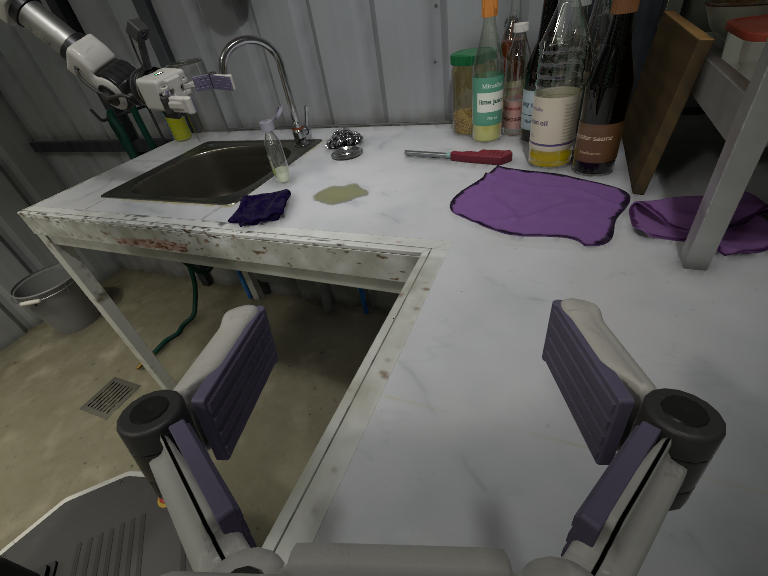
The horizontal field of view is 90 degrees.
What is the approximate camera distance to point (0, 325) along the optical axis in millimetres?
1823

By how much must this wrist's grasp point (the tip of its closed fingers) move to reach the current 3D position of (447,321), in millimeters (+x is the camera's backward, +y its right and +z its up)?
(-324, 69, -25)

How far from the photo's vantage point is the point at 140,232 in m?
0.84

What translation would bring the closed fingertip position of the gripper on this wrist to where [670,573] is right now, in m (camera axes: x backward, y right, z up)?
(-0.113, 0.179, -0.171)

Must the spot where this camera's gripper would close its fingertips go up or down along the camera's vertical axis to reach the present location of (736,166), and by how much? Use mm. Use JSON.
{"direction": "up", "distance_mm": 139}

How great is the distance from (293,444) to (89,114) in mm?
1603

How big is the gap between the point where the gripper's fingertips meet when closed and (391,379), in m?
0.28

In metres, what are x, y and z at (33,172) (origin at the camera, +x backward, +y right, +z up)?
(-1.863, -1.712, 0.564)

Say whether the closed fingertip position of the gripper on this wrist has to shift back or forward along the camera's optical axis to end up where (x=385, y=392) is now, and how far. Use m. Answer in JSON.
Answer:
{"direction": "forward", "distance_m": 0.256}

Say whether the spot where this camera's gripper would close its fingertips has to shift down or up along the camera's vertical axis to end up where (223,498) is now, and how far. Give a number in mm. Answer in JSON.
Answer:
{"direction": "down", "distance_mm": 25}

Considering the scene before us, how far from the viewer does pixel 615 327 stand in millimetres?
415

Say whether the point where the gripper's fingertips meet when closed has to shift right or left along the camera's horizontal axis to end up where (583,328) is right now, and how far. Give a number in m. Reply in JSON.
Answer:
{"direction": "right", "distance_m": 0.050}

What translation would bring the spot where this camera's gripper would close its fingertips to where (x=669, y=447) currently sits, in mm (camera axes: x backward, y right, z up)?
(58, 50, -18)

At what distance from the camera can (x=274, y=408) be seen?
53.08 inches

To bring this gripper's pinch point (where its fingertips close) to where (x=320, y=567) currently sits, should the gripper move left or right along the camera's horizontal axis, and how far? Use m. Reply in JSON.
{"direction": "left", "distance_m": 0.017}

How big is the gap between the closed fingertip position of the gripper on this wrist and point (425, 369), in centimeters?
28.4

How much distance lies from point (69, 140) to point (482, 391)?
2199mm

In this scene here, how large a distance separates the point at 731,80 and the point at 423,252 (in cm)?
39.6

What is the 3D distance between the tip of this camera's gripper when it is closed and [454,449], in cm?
24.2

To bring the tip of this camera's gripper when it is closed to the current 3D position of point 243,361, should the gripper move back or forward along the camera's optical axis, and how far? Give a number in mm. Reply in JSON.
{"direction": "back", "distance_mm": 20}
